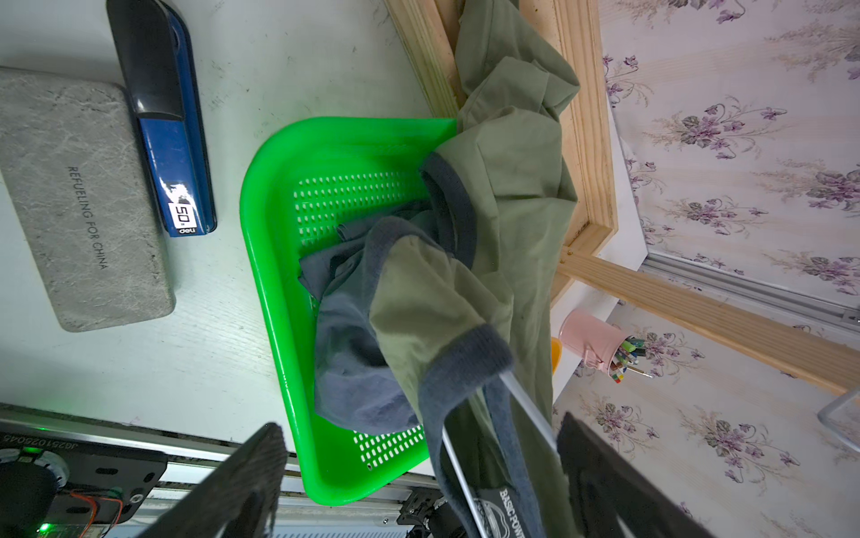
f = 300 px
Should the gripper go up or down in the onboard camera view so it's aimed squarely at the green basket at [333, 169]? up
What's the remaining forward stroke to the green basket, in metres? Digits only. 0.254
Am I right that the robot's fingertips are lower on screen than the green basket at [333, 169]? yes
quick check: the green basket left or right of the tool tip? left
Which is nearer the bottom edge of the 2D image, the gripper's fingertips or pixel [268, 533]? pixel [268, 533]
